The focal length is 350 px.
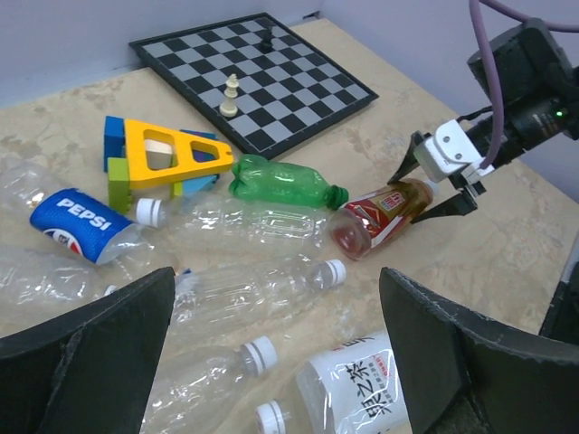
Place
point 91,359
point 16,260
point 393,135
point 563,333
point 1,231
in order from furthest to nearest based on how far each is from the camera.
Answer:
point 393,135
point 563,333
point 1,231
point 16,260
point 91,359

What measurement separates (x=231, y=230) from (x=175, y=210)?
0.216ft

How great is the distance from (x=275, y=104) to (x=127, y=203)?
28.9cm

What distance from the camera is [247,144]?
50.0 centimetres

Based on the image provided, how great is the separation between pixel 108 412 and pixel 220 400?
0.231m

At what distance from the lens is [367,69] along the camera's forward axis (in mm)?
754

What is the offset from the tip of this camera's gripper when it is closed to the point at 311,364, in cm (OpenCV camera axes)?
(2.2, 10.2, 15.7)

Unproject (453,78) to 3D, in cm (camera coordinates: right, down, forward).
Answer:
(33.5, -30.0, 73.9)

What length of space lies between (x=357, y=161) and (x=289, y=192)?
0.601ft

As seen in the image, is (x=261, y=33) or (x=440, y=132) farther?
(x=261, y=33)

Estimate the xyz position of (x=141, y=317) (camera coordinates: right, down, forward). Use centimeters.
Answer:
(-5.1, 3.2, 11.5)

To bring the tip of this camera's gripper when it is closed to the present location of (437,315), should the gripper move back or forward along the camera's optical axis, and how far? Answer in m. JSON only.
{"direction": "back", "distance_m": 0.054}

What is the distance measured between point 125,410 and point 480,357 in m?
0.099

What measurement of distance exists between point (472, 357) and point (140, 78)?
1.994 feet

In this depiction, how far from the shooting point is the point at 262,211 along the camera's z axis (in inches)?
15.73

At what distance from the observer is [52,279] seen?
29.9 cm

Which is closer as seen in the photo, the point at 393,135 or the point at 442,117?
the point at 393,135

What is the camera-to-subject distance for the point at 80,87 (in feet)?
1.660

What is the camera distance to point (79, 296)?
0.304 m

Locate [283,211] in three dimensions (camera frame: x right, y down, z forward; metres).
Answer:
(-0.014, -0.010, 0.409)

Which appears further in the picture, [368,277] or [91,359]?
[368,277]

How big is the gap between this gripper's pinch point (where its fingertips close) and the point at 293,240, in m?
0.250

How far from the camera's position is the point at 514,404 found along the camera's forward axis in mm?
61

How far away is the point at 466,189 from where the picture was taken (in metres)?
0.377

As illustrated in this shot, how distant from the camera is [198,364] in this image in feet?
1.010

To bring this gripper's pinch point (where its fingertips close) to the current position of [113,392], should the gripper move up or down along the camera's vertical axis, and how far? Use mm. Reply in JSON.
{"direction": "down", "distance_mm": 24}

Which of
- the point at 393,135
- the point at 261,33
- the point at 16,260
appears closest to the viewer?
the point at 16,260
